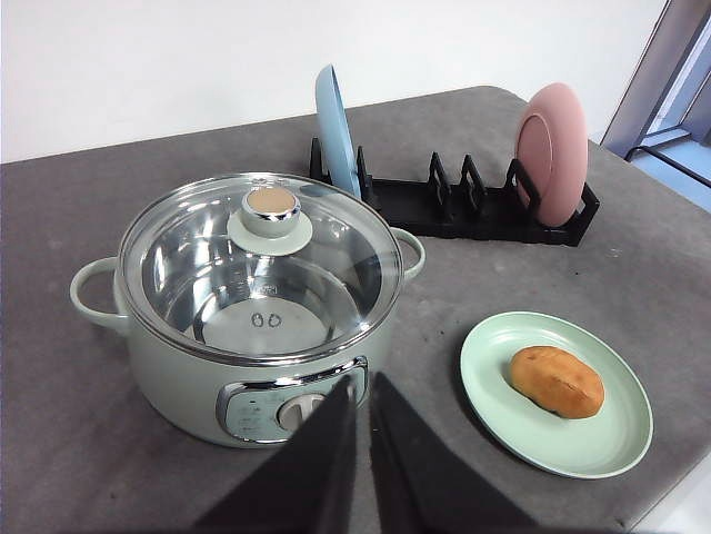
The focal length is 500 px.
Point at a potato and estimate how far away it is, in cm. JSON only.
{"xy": [556, 382], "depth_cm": 50.3}
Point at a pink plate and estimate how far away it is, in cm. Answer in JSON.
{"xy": [552, 150], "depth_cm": 65.7}
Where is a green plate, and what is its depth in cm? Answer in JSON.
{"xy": [556, 446], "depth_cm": 50.0}
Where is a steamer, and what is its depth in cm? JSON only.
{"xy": [257, 356], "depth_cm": 36.2}
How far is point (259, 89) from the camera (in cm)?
88.2
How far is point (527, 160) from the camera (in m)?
0.748
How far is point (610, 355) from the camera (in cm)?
58.3
